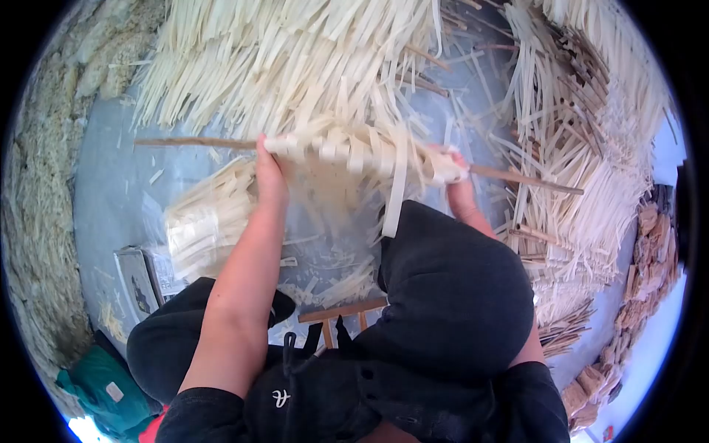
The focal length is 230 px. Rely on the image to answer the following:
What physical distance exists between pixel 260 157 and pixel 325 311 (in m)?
0.476

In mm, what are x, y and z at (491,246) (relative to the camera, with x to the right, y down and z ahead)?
(143, 29, 189)

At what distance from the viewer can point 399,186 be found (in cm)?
31.4

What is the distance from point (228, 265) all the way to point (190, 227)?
303 mm

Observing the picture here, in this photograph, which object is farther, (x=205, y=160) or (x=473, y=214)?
(x=205, y=160)

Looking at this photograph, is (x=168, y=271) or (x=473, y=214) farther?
(x=168, y=271)

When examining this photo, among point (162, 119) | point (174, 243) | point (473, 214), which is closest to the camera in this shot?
point (473, 214)

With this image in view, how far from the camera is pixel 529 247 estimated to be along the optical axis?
536 mm

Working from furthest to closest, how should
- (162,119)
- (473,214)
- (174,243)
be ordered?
(162,119) → (174,243) → (473,214)

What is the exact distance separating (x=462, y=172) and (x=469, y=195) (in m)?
0.075

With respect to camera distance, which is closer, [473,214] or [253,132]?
[473,214]

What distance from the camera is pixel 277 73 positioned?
50.3cm

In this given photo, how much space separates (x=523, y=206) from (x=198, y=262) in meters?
0.935

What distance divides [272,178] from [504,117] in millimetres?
759

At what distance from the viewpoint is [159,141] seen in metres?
0.362

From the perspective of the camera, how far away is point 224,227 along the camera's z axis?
49.0cm

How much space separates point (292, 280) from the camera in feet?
2.059

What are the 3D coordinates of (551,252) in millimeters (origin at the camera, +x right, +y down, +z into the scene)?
(650, 110, 491)

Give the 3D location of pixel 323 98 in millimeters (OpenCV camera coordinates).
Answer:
(-60, -304, 518)

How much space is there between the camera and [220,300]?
0.251 m

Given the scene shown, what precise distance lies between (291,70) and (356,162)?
1.294 ft

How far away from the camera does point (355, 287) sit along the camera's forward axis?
633 mm

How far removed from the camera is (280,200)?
0.363 m
